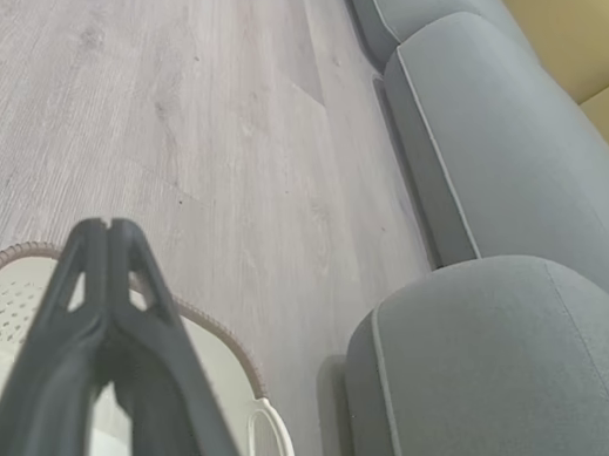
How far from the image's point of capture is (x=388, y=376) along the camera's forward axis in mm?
815

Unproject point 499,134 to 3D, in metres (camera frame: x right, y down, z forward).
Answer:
(0.438, -0.227, 1.517)

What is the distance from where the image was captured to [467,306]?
31.43 inches

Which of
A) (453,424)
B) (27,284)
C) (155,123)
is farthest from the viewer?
(155,123)

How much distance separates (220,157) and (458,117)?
2.667 feet

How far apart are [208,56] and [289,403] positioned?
0.74 m

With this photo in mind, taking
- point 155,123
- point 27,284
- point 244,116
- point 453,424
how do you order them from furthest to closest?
point 244,116 > point 155,123 > point 453,424 > point 27,284

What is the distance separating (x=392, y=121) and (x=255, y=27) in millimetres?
580

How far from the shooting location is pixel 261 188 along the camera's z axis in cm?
108.9

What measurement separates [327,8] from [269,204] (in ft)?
4.33

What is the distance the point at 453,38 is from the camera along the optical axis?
182.6 centimetres

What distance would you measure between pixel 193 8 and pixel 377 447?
3.252ft

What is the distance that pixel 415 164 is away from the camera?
1.68m

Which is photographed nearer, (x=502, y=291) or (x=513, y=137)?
(x=502, y=291)

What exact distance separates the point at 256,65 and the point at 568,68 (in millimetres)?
1369

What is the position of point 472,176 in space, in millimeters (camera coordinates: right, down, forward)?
(373, -127, 1503)

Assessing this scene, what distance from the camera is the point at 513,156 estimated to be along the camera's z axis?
1459 millimetres

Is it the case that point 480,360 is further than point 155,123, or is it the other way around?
point 155,123

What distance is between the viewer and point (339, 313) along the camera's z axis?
106.4 centimetres

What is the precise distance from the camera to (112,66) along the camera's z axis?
0.92 metres

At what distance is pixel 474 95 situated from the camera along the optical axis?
1639 millimetres

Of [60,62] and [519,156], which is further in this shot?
[519,156]

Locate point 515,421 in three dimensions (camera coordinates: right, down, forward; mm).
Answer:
(206, 196, 696)
